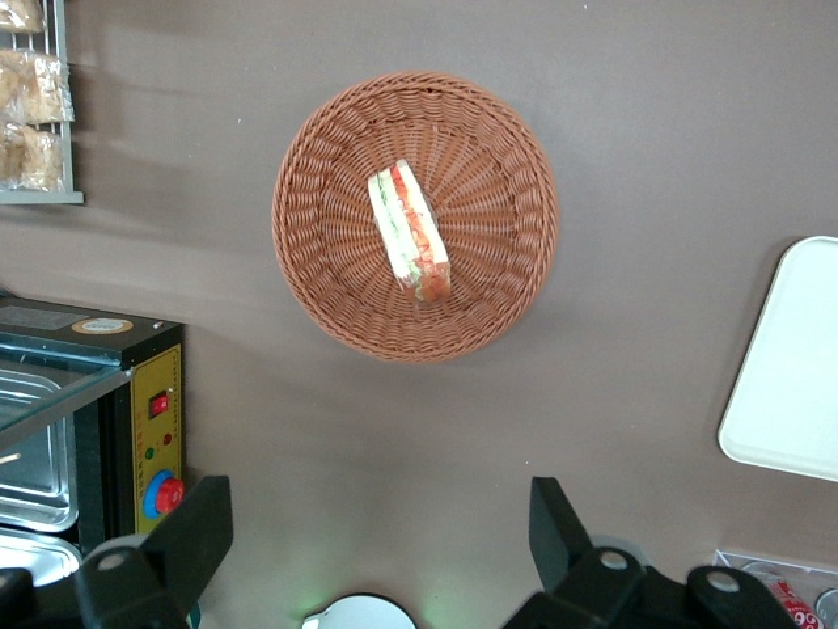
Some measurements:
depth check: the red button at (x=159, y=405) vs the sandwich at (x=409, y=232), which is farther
My answer is the red button.
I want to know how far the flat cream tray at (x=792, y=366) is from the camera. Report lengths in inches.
About 21.9in from the camera.
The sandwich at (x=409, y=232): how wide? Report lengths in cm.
Best guess: 5.1cm.
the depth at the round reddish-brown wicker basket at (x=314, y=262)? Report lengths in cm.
The depth is 56.2cm.
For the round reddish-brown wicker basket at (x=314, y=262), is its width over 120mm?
yes
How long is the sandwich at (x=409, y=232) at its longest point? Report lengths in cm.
14.4cm end to end.
